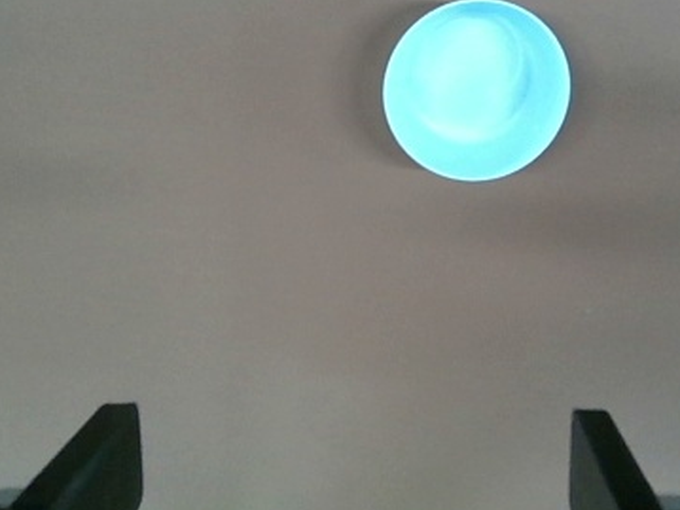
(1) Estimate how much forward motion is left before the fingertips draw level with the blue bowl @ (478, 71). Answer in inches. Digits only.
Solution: 13.9
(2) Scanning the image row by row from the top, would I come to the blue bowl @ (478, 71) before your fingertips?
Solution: yes
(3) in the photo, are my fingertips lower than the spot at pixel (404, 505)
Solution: no
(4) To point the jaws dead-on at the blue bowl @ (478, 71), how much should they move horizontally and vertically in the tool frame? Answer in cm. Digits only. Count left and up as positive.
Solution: -6.1, 8.0
